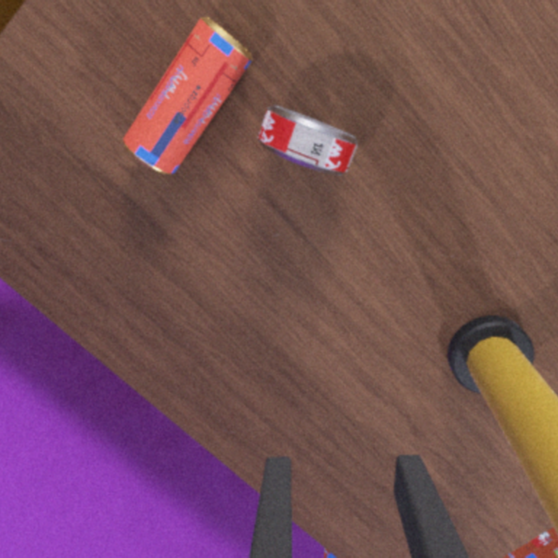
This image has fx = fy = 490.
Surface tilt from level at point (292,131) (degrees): 21 deg
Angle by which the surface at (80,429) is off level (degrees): 90 deg
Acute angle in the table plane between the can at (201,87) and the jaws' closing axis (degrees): 52 deg
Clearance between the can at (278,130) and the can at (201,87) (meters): 0.037 m
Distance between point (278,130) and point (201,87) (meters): 0.078 m
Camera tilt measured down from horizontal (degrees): 70 deg
